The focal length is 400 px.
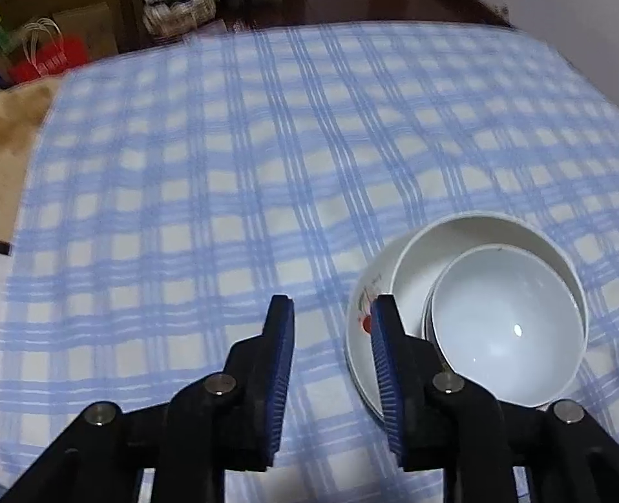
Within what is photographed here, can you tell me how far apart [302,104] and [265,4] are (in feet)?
4.77

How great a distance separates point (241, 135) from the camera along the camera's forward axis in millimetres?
419

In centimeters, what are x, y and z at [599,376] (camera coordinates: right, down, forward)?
(25.3, 12.1, 27.4)

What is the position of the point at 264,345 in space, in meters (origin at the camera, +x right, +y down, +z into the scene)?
(-0.011, 0.023, 0.095)

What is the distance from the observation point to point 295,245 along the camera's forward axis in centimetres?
34.8

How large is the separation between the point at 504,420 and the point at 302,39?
22.83 inches

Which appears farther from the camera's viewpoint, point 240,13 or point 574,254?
point 240,13

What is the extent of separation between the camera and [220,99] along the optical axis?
0.45 m

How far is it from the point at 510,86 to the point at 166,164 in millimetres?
464

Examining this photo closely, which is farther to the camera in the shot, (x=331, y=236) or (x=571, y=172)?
(x=571, y=172)

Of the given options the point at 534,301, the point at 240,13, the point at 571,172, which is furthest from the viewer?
the point at 240,13

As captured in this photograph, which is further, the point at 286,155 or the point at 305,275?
the point at 286,155

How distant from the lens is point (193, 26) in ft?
3.92

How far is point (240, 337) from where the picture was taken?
0.999 ft

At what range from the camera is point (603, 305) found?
0.30 meters

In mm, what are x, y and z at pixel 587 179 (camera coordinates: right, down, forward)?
(333, -77, 387)

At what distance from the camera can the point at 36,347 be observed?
0.29 m

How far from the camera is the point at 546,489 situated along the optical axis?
0.178 feet

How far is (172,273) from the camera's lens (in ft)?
1.09

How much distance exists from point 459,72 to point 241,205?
0.37 meters

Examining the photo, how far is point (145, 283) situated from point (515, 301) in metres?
0.29

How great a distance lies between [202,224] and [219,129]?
13.0 cm

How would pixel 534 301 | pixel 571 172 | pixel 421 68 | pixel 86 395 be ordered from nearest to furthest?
pixel 534 301 < pixel 86 395 < pixel 571 172 < pixel 421 68
